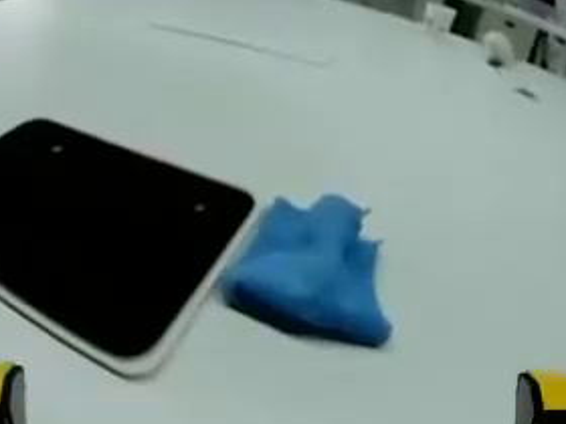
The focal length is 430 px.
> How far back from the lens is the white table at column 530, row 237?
0.342 meters
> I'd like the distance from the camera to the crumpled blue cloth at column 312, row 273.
0.232 meters
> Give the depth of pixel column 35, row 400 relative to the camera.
0.163 meters
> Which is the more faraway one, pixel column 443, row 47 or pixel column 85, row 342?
pixel column 443, row 47
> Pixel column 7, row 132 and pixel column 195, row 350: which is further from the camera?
pixel column 7, row 132
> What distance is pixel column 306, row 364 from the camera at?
0.214 meters
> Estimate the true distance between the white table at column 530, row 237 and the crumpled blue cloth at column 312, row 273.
0.237 meters
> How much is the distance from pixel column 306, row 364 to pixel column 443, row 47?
0.852 meters
